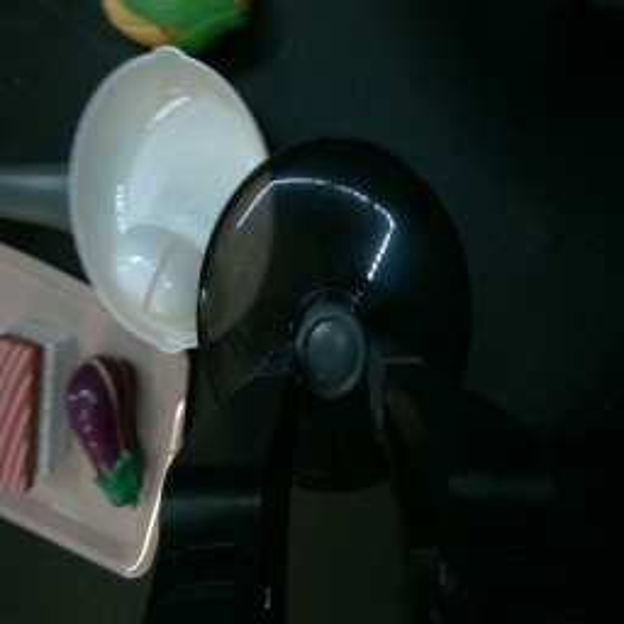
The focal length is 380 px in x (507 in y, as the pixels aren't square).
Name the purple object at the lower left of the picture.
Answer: a toy eggplant
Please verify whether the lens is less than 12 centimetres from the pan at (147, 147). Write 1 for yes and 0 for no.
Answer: 0
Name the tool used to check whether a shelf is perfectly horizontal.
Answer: a spirit level
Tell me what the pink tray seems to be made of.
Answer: plastic
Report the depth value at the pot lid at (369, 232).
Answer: It's roughly 14.3 centimetres from the lens.
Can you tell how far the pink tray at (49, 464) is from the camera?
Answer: Depth: 30.5 centimetres.
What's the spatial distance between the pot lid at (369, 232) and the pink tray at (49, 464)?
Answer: Roughly 30.7 centimetres in a straight line.
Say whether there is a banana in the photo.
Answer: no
